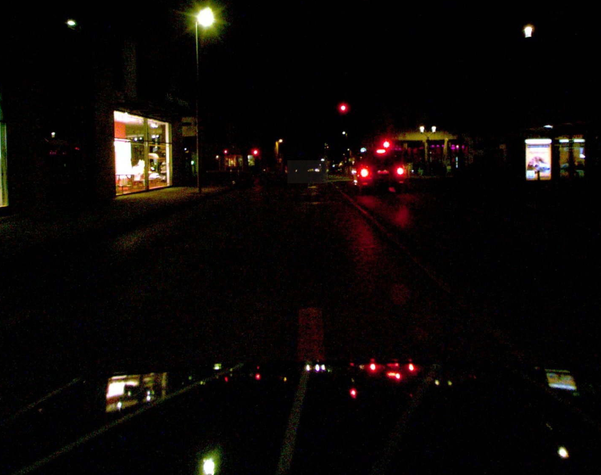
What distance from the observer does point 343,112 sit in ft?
107

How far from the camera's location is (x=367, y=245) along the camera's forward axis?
7513 mm

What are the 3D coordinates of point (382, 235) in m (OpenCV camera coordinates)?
(1.84, -0.04, 8.31)

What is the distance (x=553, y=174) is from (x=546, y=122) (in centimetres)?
2185

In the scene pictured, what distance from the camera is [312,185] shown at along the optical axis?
2419 cm

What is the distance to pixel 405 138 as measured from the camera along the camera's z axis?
37.0 meters

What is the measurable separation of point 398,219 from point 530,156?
1091cm

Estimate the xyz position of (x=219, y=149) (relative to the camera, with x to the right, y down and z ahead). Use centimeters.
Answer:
(-1060, -1207, 5229)

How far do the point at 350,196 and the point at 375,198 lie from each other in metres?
1.27

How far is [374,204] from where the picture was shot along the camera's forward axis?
1376 centimetres

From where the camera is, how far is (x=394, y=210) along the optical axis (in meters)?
12.2

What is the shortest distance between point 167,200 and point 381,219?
938cm

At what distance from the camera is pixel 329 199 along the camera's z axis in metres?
16.0

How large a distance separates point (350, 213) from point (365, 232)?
9.84 ft

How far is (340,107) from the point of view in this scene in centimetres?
3227

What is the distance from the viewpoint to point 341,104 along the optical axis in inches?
1270

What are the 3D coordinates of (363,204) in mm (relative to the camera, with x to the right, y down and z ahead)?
(2414, -1201, 13891)
